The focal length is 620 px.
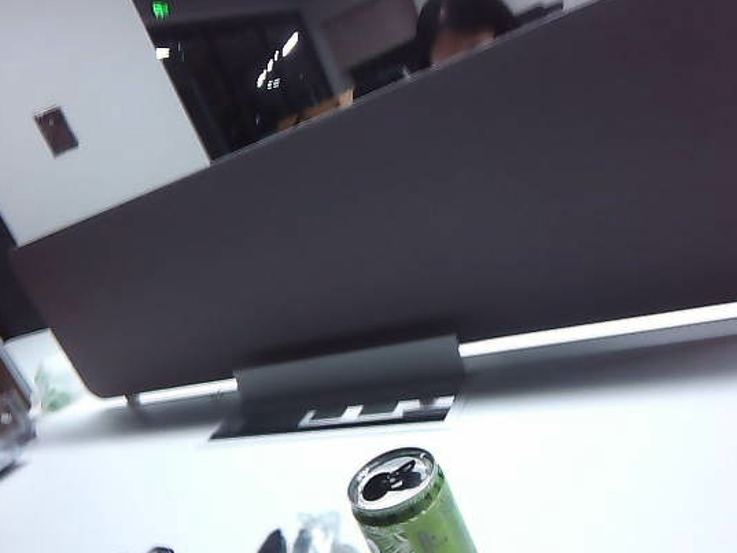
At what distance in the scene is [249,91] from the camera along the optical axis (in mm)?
4467

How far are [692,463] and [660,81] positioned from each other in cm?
32.0

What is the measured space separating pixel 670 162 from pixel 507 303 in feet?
0.721

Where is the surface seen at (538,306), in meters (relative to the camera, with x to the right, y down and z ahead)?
(0.188, 0.034, 0.695)

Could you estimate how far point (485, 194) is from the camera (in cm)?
66.2

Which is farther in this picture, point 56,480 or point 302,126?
point 56,480

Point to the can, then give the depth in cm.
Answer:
(431,541), 33.4 cm

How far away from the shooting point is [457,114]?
638mm

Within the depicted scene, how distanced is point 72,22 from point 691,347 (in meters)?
3.380

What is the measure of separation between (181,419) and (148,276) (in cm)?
23.2

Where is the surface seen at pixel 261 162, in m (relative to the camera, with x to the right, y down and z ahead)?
(-0.130, -0.138, 0.757)

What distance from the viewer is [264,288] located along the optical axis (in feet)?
2.768

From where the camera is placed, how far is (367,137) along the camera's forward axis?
68.8cm

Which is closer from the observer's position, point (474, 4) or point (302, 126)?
point (302, 126)

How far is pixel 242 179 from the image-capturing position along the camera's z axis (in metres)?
0.779

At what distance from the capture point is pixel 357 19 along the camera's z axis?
494.0cm

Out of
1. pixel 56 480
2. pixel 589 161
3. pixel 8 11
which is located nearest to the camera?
pixel 589 161

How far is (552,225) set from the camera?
649mm
